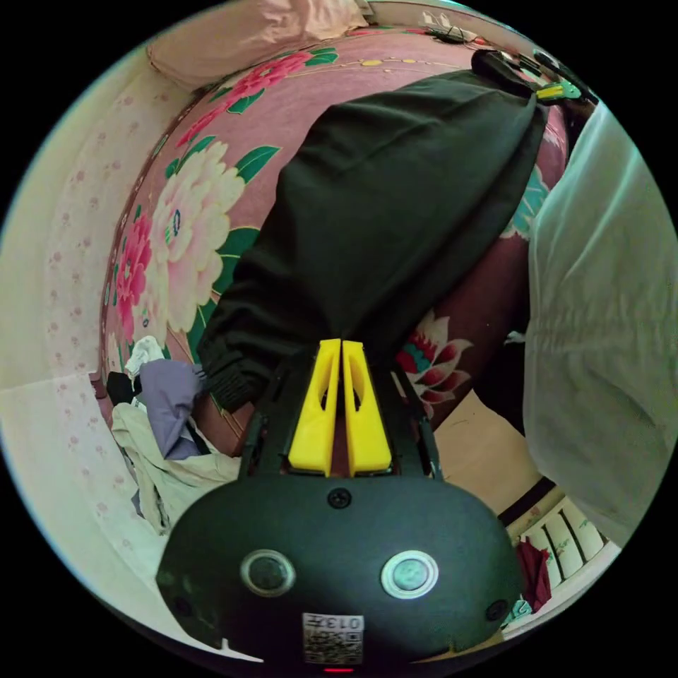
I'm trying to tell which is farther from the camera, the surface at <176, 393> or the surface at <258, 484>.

surface at <176, 393>

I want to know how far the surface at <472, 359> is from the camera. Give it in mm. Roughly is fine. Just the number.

180

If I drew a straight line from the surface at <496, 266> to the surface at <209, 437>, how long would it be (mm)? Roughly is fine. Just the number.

514

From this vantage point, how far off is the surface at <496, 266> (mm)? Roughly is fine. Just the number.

159

